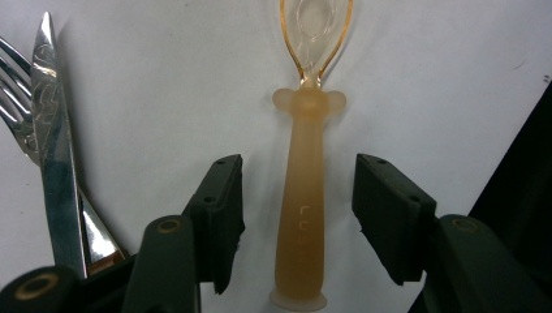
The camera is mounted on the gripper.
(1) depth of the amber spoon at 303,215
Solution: Approx. 101 millimetres
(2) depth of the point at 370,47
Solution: Approx. 115 millimetres
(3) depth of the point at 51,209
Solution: Approx. 109 millimetres
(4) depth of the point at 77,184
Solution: Approx. 112 millimetres
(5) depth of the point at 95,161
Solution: Approx. 115 millimetres
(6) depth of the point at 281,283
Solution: Approx. 102 millimetres
